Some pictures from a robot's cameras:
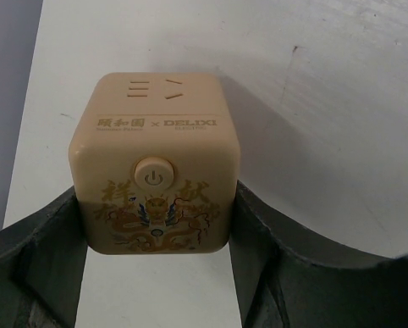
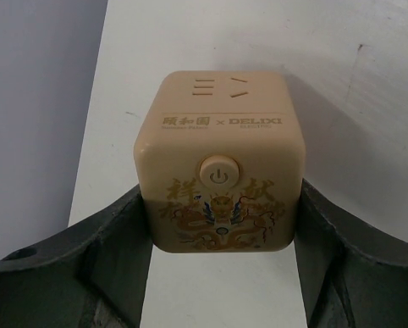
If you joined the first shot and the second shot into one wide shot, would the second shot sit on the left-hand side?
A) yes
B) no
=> A
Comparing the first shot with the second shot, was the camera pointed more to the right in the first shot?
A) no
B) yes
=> B
